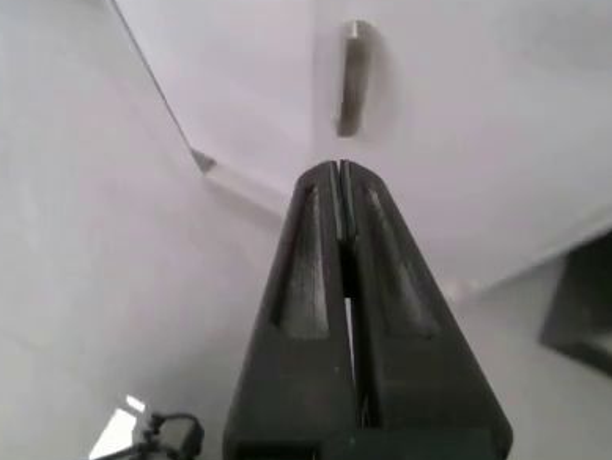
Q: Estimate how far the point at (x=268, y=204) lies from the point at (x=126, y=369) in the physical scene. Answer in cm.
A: 41.1 centimeters or so.
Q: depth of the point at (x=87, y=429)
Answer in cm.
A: I'd estimate 94.3 centimeters.
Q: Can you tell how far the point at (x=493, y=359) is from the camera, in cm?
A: 101.3 centimeters from the camera.
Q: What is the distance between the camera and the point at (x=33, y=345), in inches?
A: 38.5 inches, roughly.
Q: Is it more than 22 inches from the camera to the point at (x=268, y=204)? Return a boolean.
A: true
